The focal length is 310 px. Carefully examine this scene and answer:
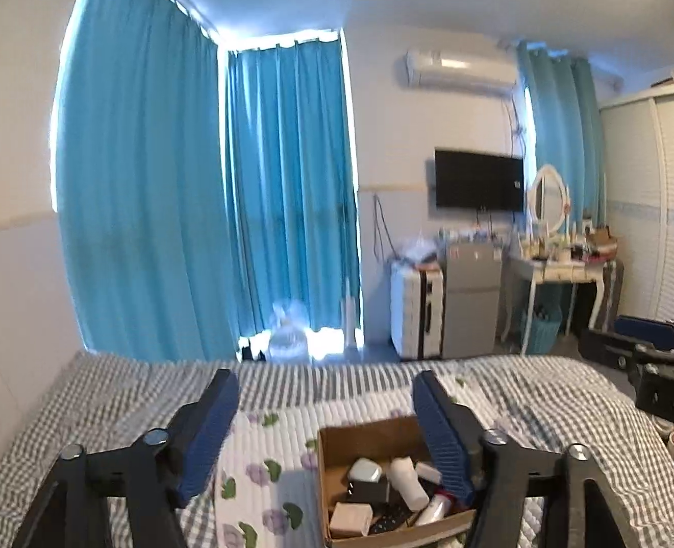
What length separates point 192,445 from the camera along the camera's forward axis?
0.221 feet

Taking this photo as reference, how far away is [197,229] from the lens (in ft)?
5.541

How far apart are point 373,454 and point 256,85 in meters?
2.458

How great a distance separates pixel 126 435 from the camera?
0.423 m

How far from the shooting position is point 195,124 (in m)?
1.635

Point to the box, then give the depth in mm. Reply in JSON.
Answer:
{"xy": [337, 442], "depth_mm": 431}

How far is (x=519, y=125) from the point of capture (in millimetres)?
1958

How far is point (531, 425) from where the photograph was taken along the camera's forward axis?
0.470m

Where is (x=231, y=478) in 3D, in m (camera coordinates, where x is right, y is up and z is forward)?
(-0.161, -0.315, 0.393)

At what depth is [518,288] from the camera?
81.03 inches

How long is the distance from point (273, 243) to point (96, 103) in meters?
1.631

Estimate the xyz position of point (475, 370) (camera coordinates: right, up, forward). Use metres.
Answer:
(0.334, -0.225, 0.678)

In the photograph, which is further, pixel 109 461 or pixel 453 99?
pixel 453 99

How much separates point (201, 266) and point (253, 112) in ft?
4.109

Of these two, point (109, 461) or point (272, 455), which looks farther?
point (272, 455)

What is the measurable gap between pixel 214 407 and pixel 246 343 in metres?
2.365

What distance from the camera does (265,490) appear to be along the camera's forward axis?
15.58 inches

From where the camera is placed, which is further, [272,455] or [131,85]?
[131,85]
